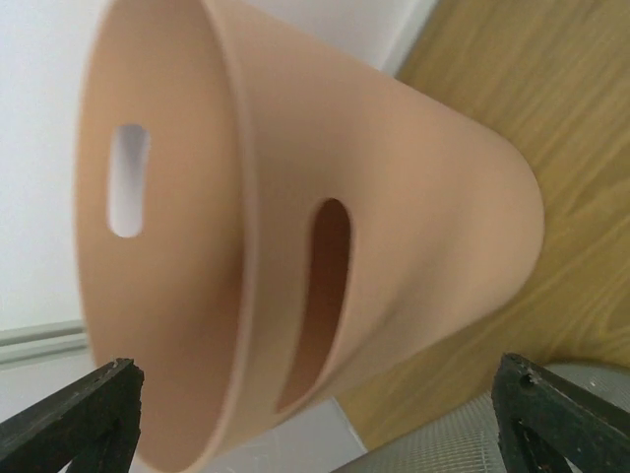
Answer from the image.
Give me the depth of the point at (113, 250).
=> 27.9 cm
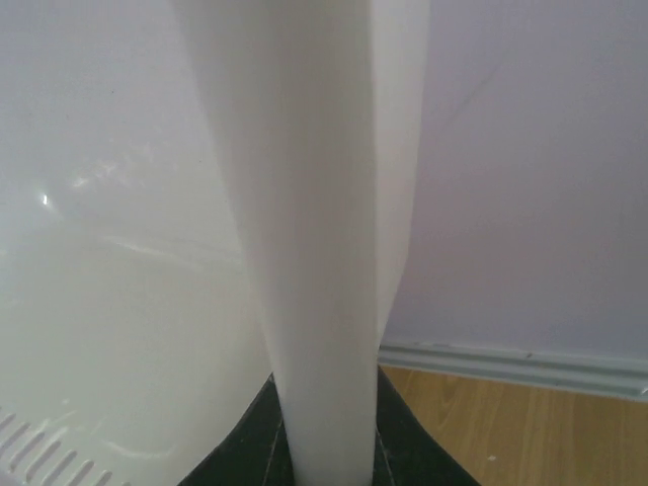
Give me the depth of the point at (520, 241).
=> 38.7 cm
